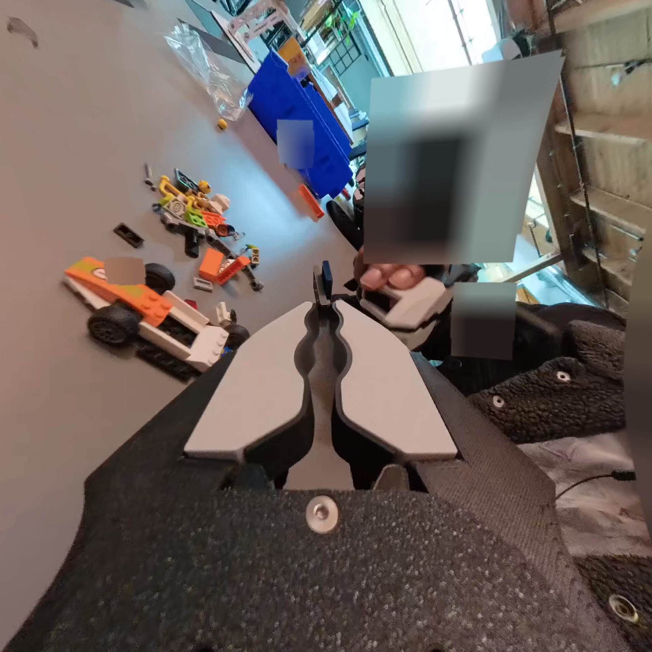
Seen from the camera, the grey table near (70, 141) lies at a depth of 18.5 cm.
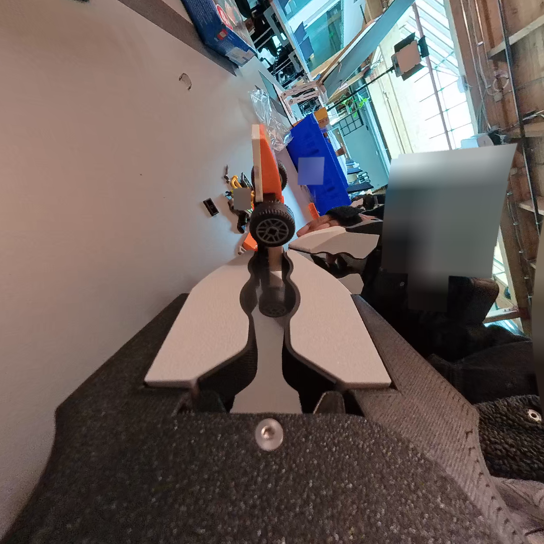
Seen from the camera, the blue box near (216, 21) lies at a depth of 35.0 cm.
